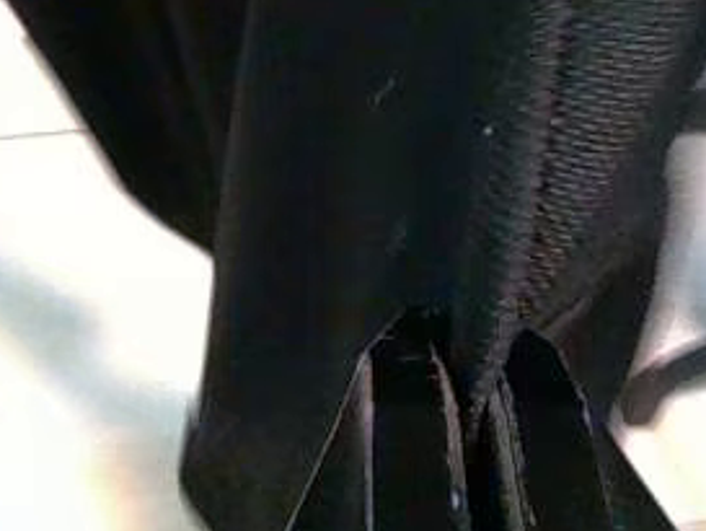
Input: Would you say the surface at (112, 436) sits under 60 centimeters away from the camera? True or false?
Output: False
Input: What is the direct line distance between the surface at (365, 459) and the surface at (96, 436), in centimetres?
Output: 89.6 centimeters
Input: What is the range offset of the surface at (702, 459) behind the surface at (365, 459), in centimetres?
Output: 83.6 centimeters
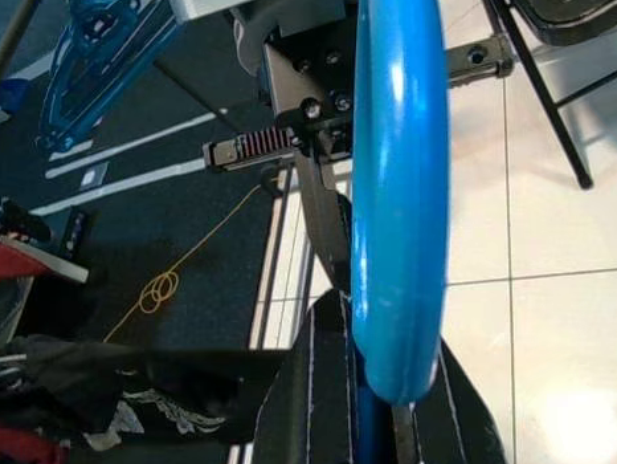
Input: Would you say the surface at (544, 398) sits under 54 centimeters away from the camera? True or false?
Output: False
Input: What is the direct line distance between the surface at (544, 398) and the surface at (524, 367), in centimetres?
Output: 5.9 centimeters
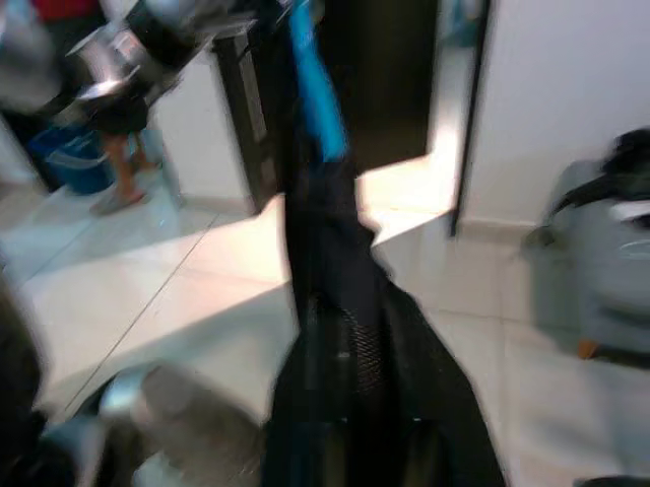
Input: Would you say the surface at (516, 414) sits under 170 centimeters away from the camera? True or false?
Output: True
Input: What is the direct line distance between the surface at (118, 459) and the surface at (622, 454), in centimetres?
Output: 94.7 centimeters
